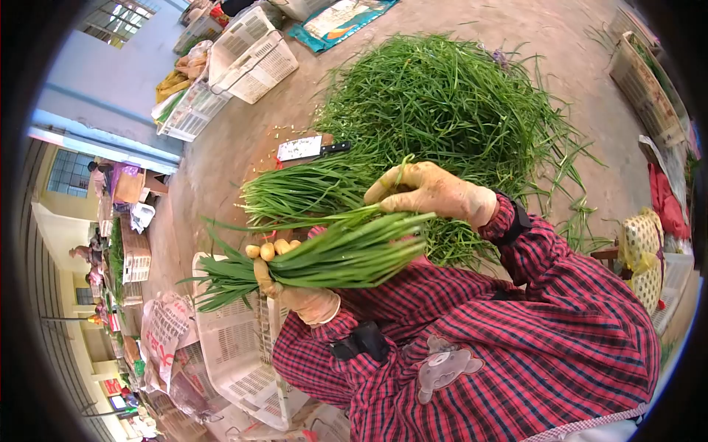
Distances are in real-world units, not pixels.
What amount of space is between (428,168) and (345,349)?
0.992 ft

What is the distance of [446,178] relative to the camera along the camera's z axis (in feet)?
0.91

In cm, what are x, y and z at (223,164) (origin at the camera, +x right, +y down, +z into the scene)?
(-90.0, -34.7, 123.5)

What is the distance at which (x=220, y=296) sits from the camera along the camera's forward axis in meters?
0.32

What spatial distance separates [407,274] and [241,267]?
0.28 metres

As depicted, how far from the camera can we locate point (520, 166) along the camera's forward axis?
26.98 inches

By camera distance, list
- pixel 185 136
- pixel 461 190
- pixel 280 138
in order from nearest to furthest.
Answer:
1. pixel 461 190
2. pixel 280 138
3. pixel 185 136

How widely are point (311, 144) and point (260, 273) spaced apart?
502 mm

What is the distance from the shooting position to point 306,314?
1.087 feet

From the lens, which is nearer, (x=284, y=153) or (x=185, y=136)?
(x=284, y=153)

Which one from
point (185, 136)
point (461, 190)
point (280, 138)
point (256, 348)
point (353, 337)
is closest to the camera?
point (461, 190)

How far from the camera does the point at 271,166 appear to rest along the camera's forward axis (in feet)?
2.41

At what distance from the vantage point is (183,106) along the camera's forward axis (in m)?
1.10

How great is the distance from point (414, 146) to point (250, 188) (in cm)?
57.3

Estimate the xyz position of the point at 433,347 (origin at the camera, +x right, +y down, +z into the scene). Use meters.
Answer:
(0.099, 0.180, 0.269)

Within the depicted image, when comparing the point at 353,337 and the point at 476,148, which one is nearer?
the point at 353,337

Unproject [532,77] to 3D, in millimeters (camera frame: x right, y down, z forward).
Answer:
(880, -731, 748)

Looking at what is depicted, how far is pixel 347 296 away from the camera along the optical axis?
1.327 feet

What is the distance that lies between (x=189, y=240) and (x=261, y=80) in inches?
49.31

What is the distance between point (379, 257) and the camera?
307 millimetres

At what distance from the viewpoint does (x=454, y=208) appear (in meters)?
0.27

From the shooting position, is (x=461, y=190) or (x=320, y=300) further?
(x=320, y=300)

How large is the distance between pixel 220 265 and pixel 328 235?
202 mm
